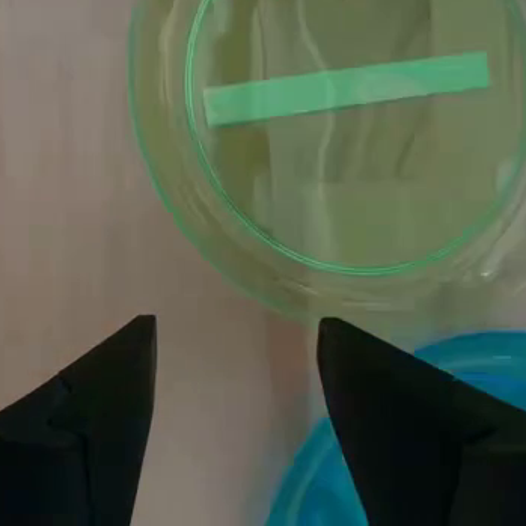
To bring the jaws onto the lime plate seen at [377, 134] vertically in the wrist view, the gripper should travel 39 mm up.
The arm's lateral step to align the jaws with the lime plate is 47 mm right.
